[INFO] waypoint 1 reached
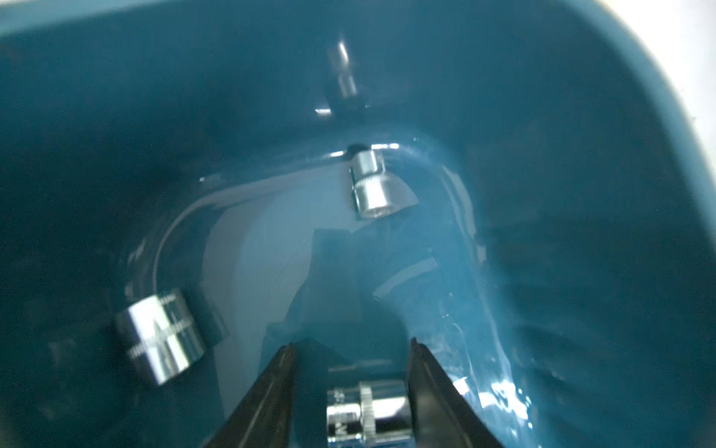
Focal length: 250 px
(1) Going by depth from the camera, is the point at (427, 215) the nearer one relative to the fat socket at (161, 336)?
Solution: no
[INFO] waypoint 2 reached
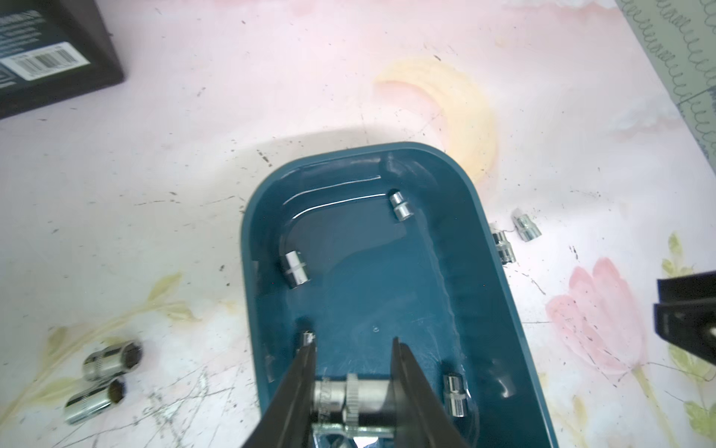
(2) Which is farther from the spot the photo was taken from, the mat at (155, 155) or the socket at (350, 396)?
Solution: the mat
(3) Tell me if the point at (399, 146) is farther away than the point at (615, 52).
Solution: no
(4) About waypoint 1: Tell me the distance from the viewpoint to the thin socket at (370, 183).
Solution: ~4.0 in
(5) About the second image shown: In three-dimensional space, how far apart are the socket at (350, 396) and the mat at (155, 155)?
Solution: ~9.6 in
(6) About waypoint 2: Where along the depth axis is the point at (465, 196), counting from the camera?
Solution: ~7.4 in
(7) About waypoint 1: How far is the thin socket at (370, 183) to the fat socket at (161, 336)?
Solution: ~3.4 in
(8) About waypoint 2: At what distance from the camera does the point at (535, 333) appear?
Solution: ~9.3 in
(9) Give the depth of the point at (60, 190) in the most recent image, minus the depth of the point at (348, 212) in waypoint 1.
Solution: 3.8 in
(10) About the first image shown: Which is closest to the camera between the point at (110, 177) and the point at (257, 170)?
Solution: the point at (110, 177)
